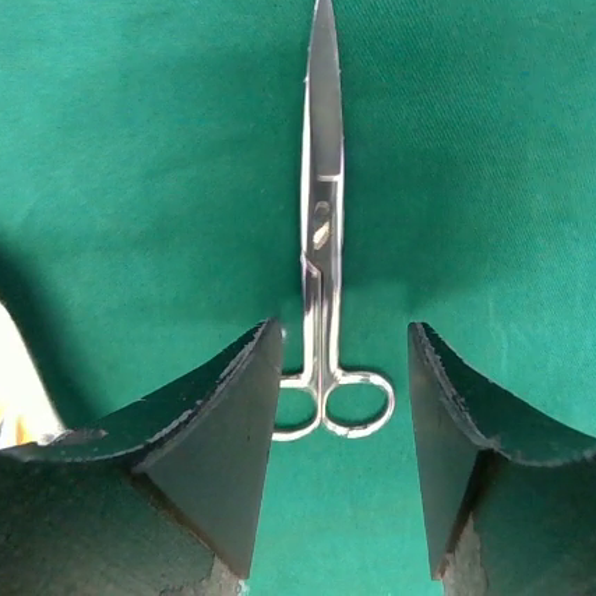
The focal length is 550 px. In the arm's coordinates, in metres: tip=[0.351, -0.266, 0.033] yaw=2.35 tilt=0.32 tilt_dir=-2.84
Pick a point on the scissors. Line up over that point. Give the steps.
Scissors: pixel (321, 376)
Going straight down, the gripper lands at: (342, 310)
Offset right in the image ≈ -0.007 m
Offset up in the image ≈ -0.027 m
Image right, in the arm's axes = (cos(yaw), sin(yaw)) = (cos(2.35), sin(2.35)) = (-0.703, 0.711)
Image up, in the arm's axes = (-sin(yaw), cos(yaw)) = (-0.711, -0.703)
Move = offset right × image right + offset up × image up = -0.007 × (-0.703, 0.711) + (-0.027) × (-0.711, -0.703) = (0.024, 0.014) m
New position = tip + move = (0.351, -0.266) + (0.024, 0.014) = (0.375, -0.252) m
Distance to move = √(0.024² + 0.014²) = 0.028 m
Lined up before the move (within 0.02 m)? 0.028 ≥ 0.02, so no
